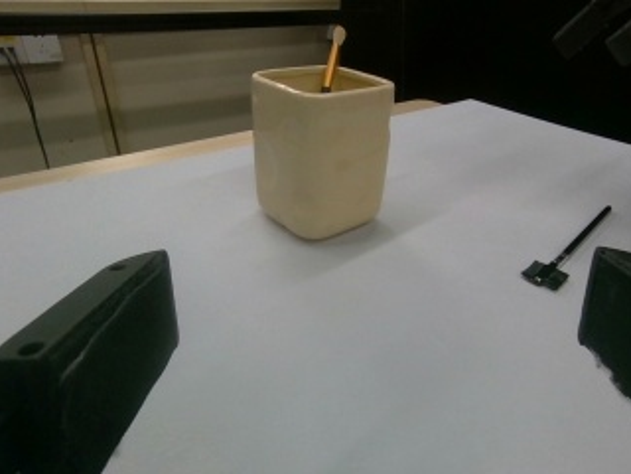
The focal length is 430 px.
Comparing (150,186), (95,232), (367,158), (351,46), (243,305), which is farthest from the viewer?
(351,46)

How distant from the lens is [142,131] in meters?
1.473

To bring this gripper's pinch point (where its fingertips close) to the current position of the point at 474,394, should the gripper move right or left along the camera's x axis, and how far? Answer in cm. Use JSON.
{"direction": "right", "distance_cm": 6.2}

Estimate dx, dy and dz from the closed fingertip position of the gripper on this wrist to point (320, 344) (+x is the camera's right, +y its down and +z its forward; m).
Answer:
(-0.013, 0.052, 0.120)

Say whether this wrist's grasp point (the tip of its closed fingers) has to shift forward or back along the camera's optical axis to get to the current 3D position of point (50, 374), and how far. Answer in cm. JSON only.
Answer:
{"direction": "back", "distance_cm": 5.3}

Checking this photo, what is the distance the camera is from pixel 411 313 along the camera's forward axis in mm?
253

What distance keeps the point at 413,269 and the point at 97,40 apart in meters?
1.351

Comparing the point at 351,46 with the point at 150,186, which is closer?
the point at 150,186

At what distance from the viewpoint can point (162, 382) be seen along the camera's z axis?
0.209 metres

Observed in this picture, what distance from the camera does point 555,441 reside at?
0.184m

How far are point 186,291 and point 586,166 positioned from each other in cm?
44.4

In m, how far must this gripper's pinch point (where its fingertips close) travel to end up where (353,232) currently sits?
0.219

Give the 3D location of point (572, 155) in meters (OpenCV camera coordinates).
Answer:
(0.307, -0.098, 0.492)

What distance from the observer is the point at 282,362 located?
22.0 centimetres

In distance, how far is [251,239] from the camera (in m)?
0.318

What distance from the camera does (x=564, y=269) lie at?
0.967 feet

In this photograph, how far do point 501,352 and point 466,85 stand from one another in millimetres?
1260

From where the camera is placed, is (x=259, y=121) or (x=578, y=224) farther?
(x=578, y=224)

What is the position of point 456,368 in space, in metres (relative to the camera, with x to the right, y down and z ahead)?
(0.074, 0.068, 0.219)

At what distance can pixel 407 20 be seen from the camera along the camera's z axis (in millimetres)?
1410

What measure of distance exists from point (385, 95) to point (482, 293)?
0.479 feet

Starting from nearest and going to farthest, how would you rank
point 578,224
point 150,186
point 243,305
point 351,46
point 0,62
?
point 243,305, point 578,224, point 150,186, point 0,62, point 351,46

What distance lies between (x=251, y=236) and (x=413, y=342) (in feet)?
0.485

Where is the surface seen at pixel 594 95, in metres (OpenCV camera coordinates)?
(0.679, -0.344, 1.000)

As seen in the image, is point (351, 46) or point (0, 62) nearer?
point (0, 62)

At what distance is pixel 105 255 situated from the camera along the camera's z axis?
0.972 ft

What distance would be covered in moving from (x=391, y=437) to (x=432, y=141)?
1.327 feet
